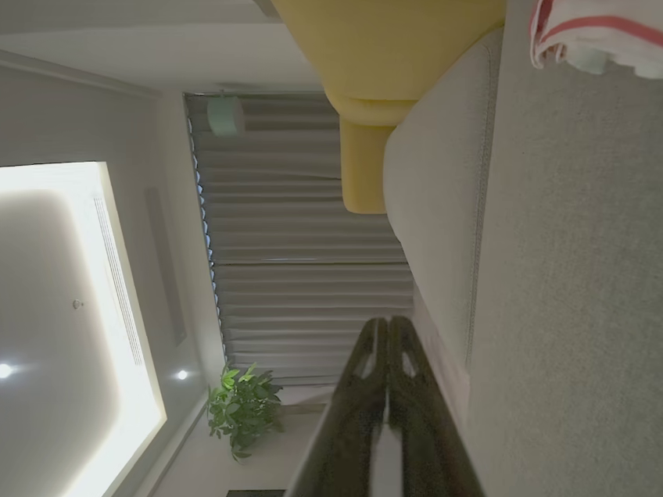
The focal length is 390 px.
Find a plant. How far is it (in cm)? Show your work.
Position in the image: (243, 402)
Edge pixels: (208, 414), (277, 411)
Apparent size = √((277 - 208)² + (414 - 411)²) = 69 px
Physical size ≈ 60.7 cm
Distance = focal length × physical size / apparent size = 390 × 60.7 / 69 = 343.1 cm
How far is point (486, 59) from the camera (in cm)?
52.5
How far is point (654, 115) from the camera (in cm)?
15.7
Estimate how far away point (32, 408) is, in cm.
217.3
